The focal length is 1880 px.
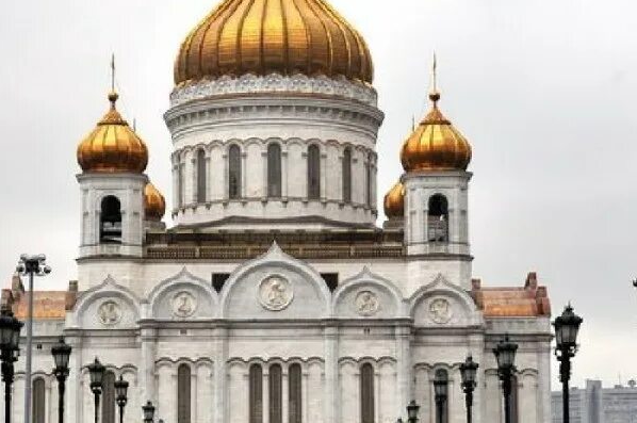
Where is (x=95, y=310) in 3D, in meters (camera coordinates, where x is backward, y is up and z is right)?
(-79.76, -4.22, -9.49)

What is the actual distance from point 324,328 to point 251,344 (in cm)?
313

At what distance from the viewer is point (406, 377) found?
3073 inches

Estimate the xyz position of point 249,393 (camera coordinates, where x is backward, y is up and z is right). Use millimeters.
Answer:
(-78514, -7630, -2877)

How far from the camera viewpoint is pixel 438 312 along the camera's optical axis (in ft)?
261

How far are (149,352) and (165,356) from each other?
0.74 metres

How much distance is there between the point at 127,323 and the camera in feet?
261

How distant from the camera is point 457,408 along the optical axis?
7967 centimetres

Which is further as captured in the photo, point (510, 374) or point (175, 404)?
point (175, 404)

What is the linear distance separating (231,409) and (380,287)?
26.5 feet

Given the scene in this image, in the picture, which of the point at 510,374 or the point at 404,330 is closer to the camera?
the point at 510,374

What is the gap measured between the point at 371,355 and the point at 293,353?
3261 mm

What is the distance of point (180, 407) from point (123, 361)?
10.8ft

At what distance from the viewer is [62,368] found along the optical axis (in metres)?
46.3

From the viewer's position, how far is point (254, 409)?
78377 millimetres

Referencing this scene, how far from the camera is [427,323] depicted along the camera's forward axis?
79.4 meters

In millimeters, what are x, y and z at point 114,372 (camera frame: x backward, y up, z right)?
(-79276, -6806, -8631)

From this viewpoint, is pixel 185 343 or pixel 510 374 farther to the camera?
pixel 185 343

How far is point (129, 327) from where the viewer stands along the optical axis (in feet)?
261

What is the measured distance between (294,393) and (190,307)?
18.6 ft

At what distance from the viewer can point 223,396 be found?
77750 millimetres
